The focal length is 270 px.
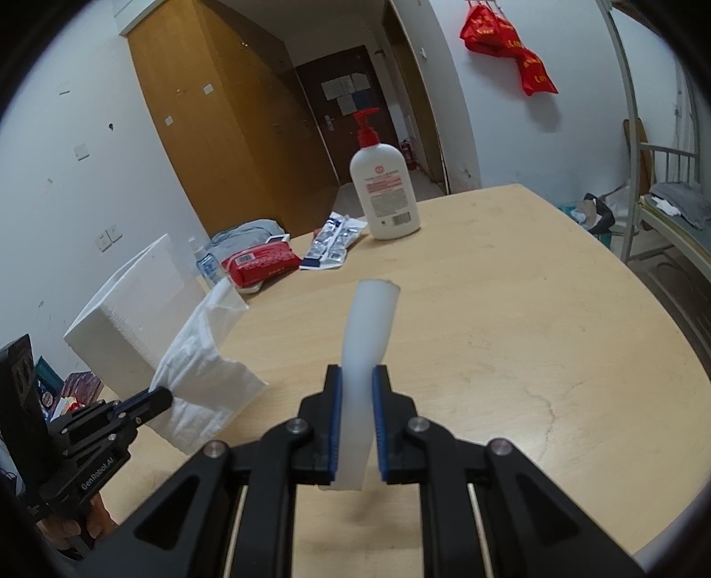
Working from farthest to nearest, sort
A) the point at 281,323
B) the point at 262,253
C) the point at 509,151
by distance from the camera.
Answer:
the point at 509,151, the point at 262,253, the point at 281,323

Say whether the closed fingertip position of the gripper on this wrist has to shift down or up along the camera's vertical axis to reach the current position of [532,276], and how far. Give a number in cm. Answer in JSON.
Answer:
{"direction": "up", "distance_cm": 6.5}

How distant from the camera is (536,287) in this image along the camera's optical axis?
9.55 inches

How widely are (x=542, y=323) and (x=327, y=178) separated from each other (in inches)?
136.20

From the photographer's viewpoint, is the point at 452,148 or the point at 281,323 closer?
the point at 281,323

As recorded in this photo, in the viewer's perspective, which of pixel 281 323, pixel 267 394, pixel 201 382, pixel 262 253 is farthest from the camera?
pixel 262 253

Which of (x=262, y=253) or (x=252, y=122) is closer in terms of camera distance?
(x=262, y=253)

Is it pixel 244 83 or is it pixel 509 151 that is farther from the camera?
pixel 244 83

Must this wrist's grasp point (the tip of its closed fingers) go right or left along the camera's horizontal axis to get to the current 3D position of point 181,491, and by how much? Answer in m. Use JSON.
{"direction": "left", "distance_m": 0.047}

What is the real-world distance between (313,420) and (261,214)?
1795mm

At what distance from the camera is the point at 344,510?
148 mm

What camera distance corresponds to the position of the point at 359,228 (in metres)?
0.44

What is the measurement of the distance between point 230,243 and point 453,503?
1739mm

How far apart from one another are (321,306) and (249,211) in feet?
5.21

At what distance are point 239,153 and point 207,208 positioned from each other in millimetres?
474

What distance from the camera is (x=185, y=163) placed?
4.556 ft

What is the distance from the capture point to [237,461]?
0.214 feet

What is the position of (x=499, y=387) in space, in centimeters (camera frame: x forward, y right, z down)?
(18.3, 11.1, 6.5)

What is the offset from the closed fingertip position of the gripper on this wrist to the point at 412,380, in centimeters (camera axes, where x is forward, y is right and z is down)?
(8.8, 4.5, 2.8)

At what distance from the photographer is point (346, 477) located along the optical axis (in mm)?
107

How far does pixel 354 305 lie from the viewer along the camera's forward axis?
13.6 centimetres

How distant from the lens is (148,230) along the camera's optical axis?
1.19m

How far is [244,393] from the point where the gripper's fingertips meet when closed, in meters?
0.10

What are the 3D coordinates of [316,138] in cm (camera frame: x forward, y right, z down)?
(313.1, -52.6, -218.9)

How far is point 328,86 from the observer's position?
9.642ft

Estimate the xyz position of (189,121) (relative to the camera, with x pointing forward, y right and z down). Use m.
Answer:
(1.206, -1.062, -1.158)

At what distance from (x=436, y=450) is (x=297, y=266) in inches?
16.10
